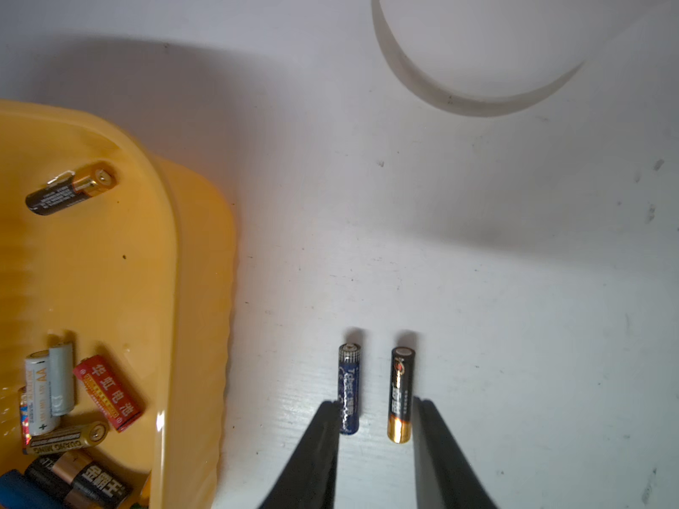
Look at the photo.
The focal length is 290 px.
| end effector tip to the blue battery at (349, 387) distance | 7.4 centimetres |
| distance from fingertips to the black-and-gold battery at (401, 392) | 7.2 centimetres |
